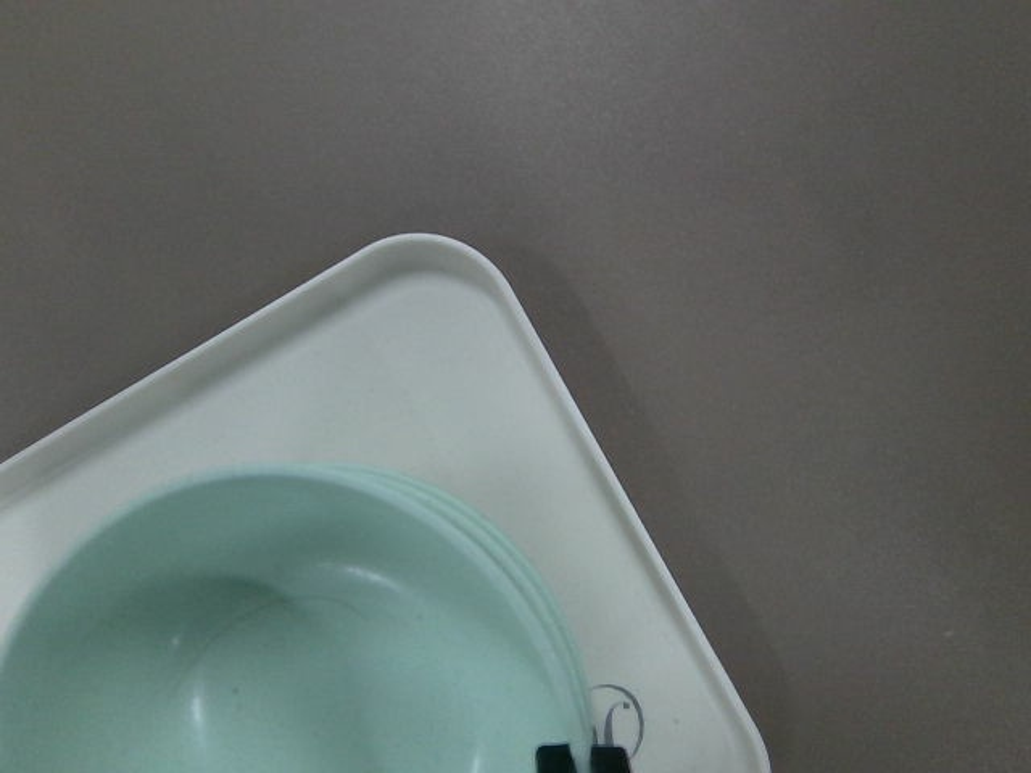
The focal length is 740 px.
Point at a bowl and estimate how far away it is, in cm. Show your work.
Pixel: (269, 619)
Opposite edges: (20, 620), (561, 620)
Size in the image = 561 - 20 = 541 px
True size ≈ 14.8 cm
Depth = focal length * true size / size in the image = 740 * 14.8 / 541 = 20.2 cm
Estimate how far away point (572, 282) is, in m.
0.241
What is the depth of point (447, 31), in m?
0.248
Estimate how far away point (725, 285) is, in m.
0.236
